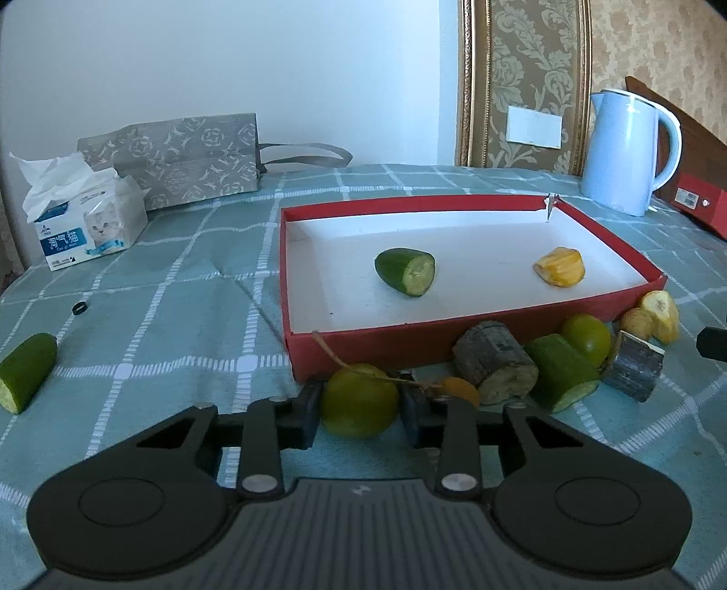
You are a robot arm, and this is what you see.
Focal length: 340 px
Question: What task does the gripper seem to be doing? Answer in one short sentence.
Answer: It seems to be picking up a round green fruit beside a red-rimmed tray.

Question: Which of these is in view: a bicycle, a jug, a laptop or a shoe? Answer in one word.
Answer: Jug

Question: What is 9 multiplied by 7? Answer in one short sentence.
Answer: 9 multiplied by 7 is 63.

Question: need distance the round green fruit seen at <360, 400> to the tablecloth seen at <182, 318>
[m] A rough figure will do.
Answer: ~0.16 metres

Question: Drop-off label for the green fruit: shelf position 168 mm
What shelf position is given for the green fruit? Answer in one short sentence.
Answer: The shelf position given is 168 mm.

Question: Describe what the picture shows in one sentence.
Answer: A black gripper reaches over a table with a blue-green checked cloth, where cut vegetables and round fruit lie in and around a red and white tray, with a tissue pack, a grey patterned bag and a pale blue jug behind.

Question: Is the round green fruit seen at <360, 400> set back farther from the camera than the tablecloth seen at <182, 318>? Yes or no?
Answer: no

